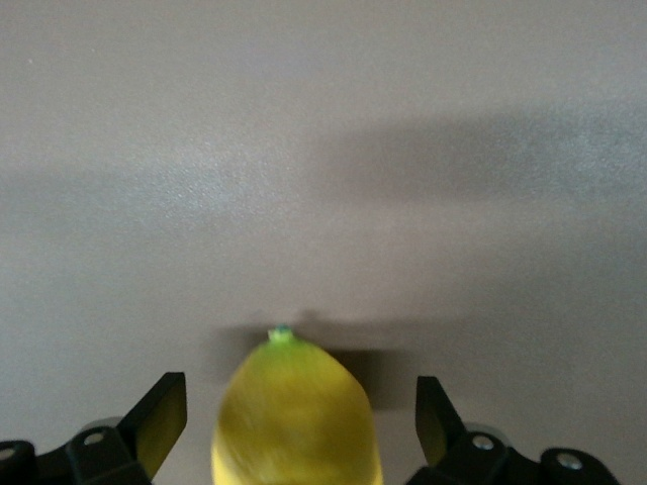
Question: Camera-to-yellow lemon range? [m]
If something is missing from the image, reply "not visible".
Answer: Approximately 0.128 meters.

